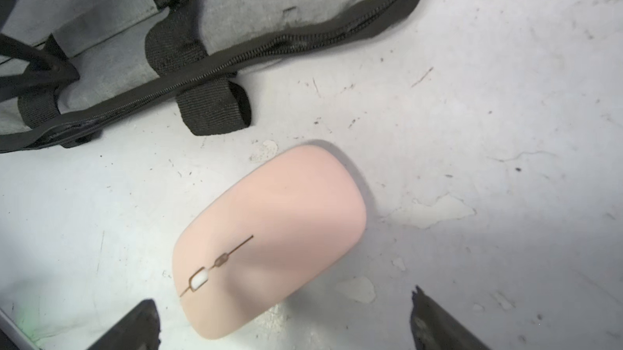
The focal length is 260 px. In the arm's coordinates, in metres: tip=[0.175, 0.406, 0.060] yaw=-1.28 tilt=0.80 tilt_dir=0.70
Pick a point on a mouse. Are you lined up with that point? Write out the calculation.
Mouse: at (284, 223)
Going straight down, the gripper lands at: (316, 291)
Offset right in the image ≈ -0.010 m
Offset up in the image ≈ 0.032 m
Image right, in the arm's axes = (cos(yaw), sin(yaw)) = (cos(-1.28), sin(-1.28)) = (0.287, -0.958)
Image up, in the arm's axes = (-sin(yaw), cos(yaw)) = (0.958, 0.287)
Move = offset right × image right + offset up × image up = -0.010 × (0.287, -0.958) + 0.032 × (0.958, 0.287) = (0.028, 0.019) m
Target = tip + move = (0.175, 0.406) + (0.028, 0.019) = (0.203, 0.425) m
Length of the move = √(0.028² + 0.019²) = 0.034 m
Lined up (within 0.02 m)? 0.034 ≥ 0.02, so no
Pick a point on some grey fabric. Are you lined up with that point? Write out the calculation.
Grey fabric: at (125, 8)
Going straight down, the gripper lands at: (316, 291)
Offset right in the image ≈ -0.105 m
Offset up in the image ≈ 0.156 m
Image right, in the arm's axes = (cos(yaw), sin(yaw)) = (cos(-1.28), sin(-1.28)) = (0.287, -0.958)
Image up, in the arm's axes = (-sin(yaw), cos(yaw)) = (0.958, 0.287)
Move = offset right × image right + offset up × image up = -0.105 × (0.287, -0.958) + 0.156 × (0.958, 0.287) = (0.119, 0.145) m
Target = tip + move = (0.175, 0.406) + (0.119, 0.145) = (0.294, 0.551) m
Length of the move = √(0.119² + 0.145²) = 0.188 m
Lined up (within 0.02 m)? 0.188 ≥ 0.02, so no
